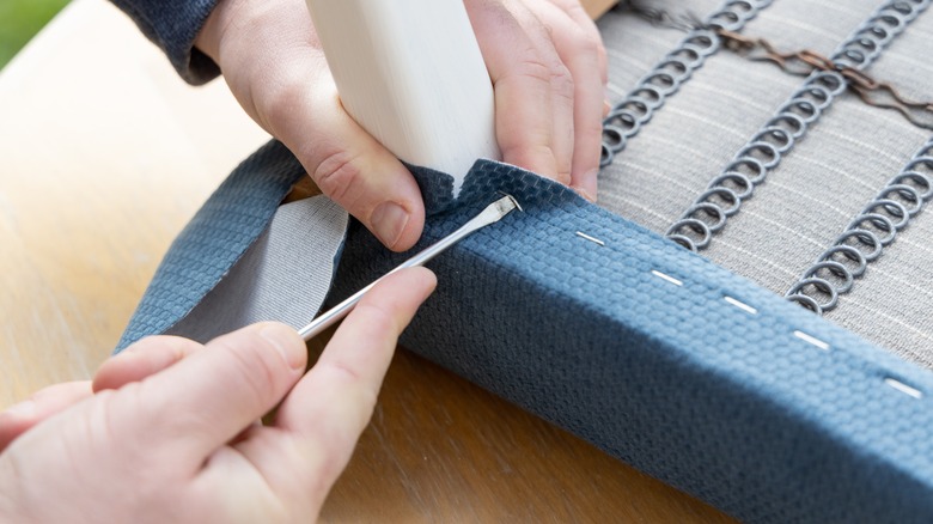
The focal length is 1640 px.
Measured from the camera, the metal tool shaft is 0.551 m away.
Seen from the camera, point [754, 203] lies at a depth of 0.595 m.
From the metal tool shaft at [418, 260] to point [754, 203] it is 0.130 m.
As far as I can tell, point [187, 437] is 0.475 m from the camera.
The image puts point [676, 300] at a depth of 0.531 m.
